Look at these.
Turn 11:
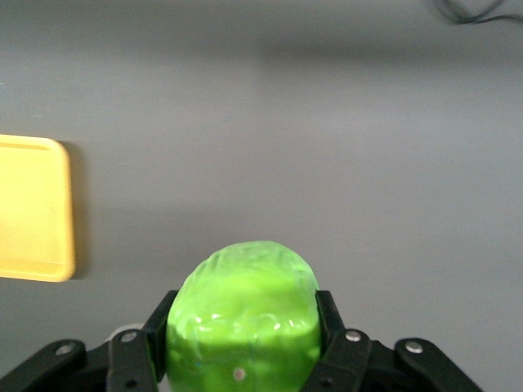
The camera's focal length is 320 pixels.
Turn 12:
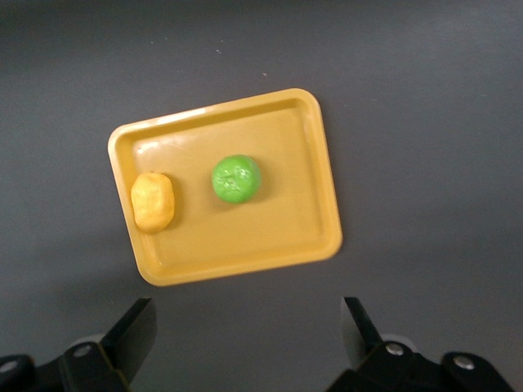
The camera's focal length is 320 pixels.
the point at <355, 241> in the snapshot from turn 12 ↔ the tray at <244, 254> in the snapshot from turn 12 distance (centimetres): 17.9
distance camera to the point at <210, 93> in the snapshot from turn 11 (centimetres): 52.1
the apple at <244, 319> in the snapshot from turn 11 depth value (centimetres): 10.7
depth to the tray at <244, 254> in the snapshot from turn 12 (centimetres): 51.2
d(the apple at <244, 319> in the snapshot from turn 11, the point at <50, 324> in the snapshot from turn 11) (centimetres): 69.6
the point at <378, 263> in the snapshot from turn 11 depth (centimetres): 56.1
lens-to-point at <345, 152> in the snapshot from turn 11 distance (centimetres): 52.7
